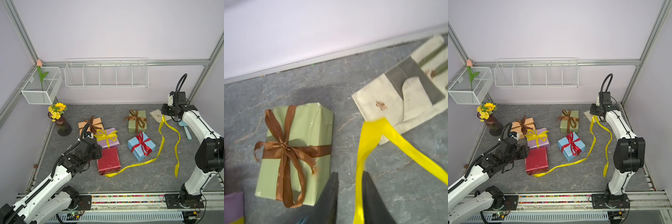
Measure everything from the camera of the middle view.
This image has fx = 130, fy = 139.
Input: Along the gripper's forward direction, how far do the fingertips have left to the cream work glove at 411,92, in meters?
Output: 0.197m
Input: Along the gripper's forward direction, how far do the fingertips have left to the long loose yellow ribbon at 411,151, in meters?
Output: 0.128m
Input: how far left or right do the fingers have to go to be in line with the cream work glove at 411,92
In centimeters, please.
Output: 13.3cm right
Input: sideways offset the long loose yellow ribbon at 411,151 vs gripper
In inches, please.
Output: 4.8in right
